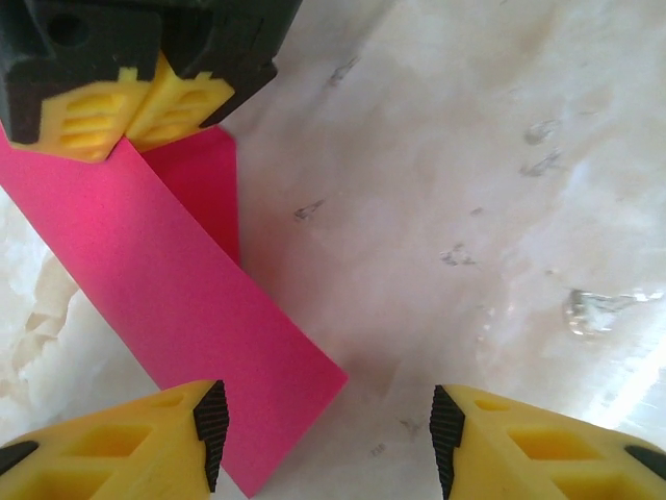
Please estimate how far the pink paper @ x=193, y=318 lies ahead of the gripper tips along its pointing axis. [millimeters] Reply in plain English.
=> That'd be 34 mm.
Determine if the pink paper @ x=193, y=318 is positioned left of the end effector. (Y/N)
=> Y
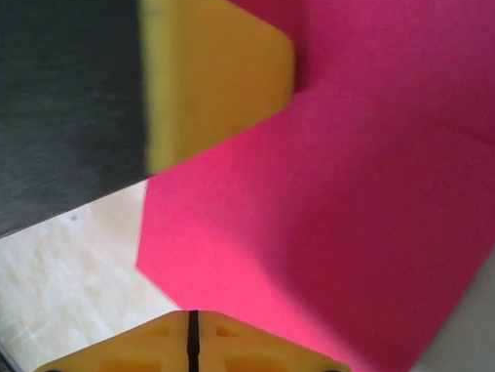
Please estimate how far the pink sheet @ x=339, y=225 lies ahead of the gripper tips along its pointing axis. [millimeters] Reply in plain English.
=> That'd be 9 mm.
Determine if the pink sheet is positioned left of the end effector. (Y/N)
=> N
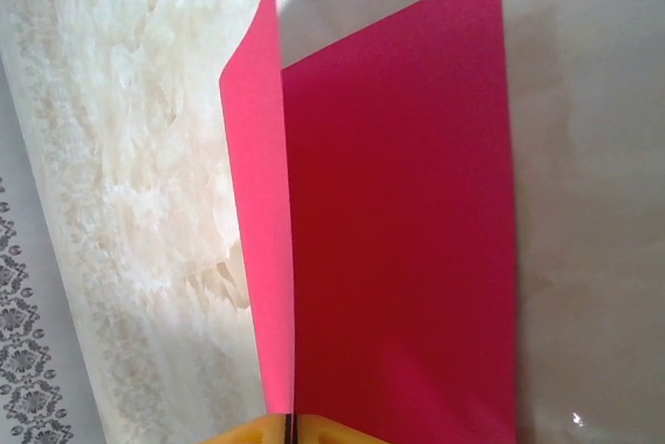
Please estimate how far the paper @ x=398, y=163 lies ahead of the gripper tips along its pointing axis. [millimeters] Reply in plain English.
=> That'd be 30 mm.
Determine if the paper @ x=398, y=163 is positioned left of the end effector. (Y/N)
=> N
